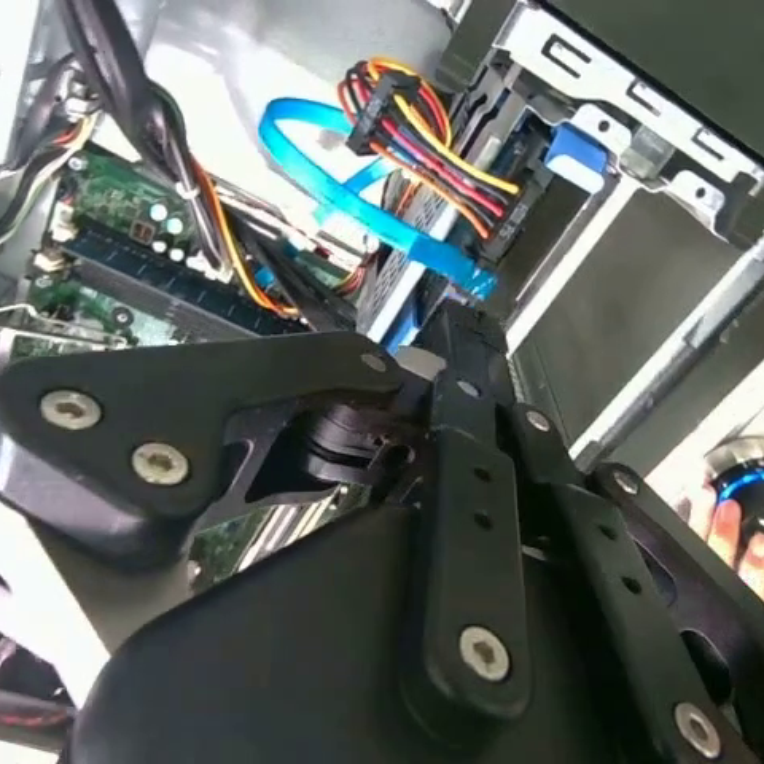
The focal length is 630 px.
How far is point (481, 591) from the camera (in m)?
0.070
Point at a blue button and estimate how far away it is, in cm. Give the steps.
Pixel: (575, 152)
Opposite edges: (551, 143), (604, 172)
Size in the image = √((604 − 551)² + (172 − 143)²) = 60 px
Actual size ≈ 1.6 cm
Depth = focal length × actual size ÷ size in the image = 630 × 1.6 ÷ 60 = 16.8 cm
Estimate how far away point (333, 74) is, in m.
0.301
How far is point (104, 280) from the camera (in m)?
0.319
